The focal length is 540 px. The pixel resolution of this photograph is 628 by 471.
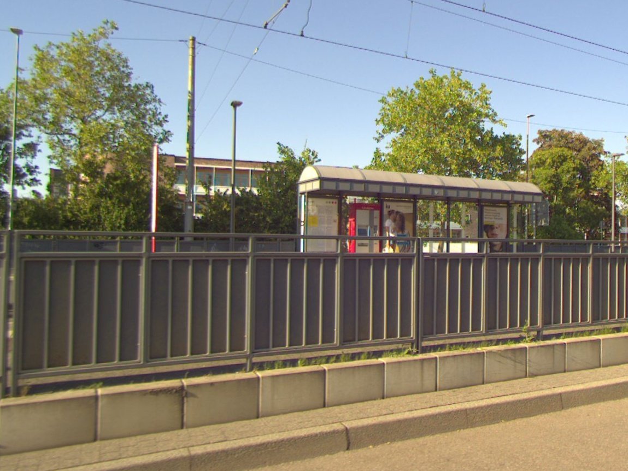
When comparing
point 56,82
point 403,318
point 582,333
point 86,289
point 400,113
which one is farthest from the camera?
point 400,113

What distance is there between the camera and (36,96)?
88.7 feet

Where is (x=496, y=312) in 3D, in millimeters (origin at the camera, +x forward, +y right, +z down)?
(4849, 1704, 701)

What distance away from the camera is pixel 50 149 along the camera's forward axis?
28222mm

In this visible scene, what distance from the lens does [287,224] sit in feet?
107

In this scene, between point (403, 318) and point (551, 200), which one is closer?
point (403, 318)

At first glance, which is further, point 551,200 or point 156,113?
point 551,200

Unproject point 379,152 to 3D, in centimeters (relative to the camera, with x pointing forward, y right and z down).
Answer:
(3536, 441, -527)

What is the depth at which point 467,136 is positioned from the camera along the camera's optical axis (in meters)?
33.4

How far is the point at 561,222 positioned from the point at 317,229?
29780 millimetres

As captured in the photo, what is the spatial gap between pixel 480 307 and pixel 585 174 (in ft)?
178

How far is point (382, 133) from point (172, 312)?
31.1m

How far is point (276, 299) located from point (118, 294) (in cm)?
105

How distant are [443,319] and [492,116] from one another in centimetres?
3263

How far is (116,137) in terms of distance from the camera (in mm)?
27038

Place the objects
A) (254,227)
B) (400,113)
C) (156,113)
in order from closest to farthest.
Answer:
(156,113) → (254,227) → (400,113)

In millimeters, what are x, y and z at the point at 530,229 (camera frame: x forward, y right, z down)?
(38432, 16248, -378)

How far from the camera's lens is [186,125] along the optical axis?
2989 centimetres

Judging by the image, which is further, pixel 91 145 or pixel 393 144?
pixel 393 144

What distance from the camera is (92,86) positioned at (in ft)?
87.7

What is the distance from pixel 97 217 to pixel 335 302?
25712mm

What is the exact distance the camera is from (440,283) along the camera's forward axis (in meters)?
4.60

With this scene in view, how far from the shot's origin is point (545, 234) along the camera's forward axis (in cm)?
3890
